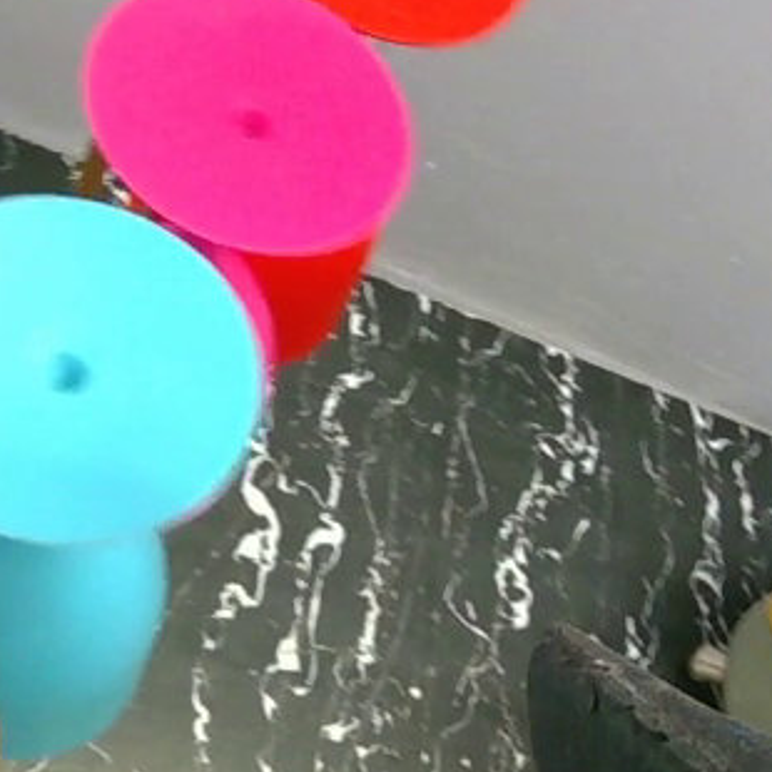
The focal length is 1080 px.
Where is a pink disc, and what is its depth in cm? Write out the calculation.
Pixel: (242, 95)
Edge pixels: (91, 42), (405, 187)
Apparent size = √((405 - 91)² + (187 - 42)²) = 346 px
Real size ≈ 7.5 cm
Depth = focal length · real size / apparent size = 1080 · 7.5 / 346 = 23.4 cm
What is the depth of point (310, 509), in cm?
61.5
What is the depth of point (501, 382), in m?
0.702
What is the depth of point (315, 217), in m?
0.232
